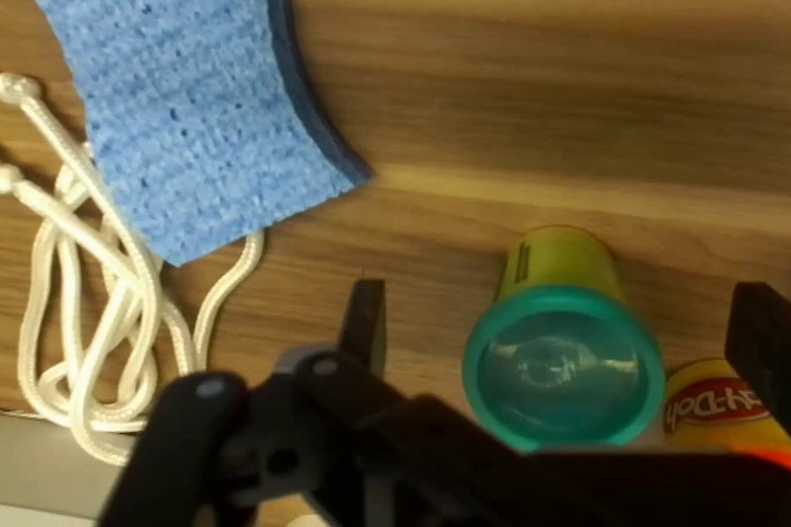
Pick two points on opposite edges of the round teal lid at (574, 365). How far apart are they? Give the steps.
Real span: about 4.9 cm
Edges: (463, 372), (661, 360)
Span in pixels = sqrt((661 - 463)^2 + (372 - 360)^2) = 198 px
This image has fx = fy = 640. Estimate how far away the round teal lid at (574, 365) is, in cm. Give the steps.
Depth = focal length * real span / span in pixels = 640 * 4.9 / 198 = 15.8 cm
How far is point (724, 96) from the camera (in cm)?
18.0
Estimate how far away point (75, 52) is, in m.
0.18
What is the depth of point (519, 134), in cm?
19.4
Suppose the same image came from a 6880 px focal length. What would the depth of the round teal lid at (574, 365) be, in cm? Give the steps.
Depth = focal length * real span / span in pixels = 6880 * 4.9 / 198 = 170.3 cm
